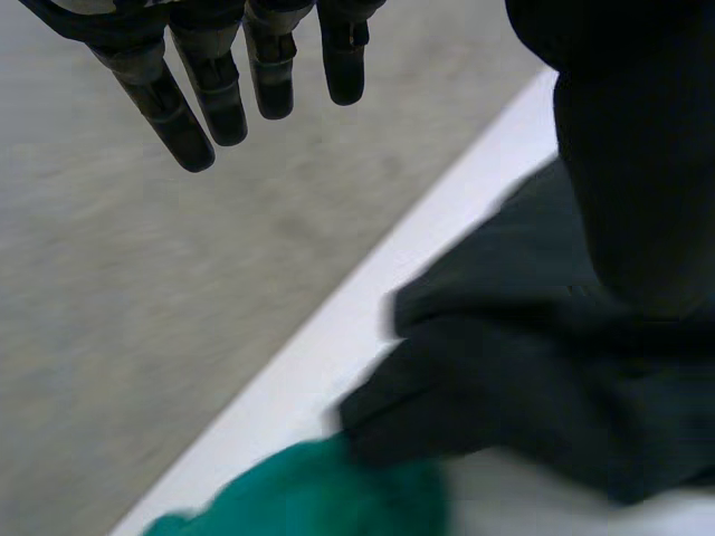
Q1. How far off is point (182, 375) from the green cloth at (325, 490)?
1: 0.14 meters 2: 0.30 meters 3: 0.63 meters
A1. 2

Q2. what depth is point (96, 96) at
1: 0.27 meters 2: 0.79 meters 3: 0.46 meters 4: 1.35 meters
A2. 3

Q3. Which one is farther, camera-wise: the green cloth at (325, 490) or point (253, 326)?
1: point (253, 326) 2: the green cloth at (325, 490)
A3. 1

Q4. Depth-wise, which is further back, point (477, 108) or point (164, 216)?
1: point (164, 216) 2: point (477, 108)
A4. 2

Q5. How far away from the viewer does point (56, 369) sit?
1: 0.44 meters 2: 0.21 meters
A5. 1

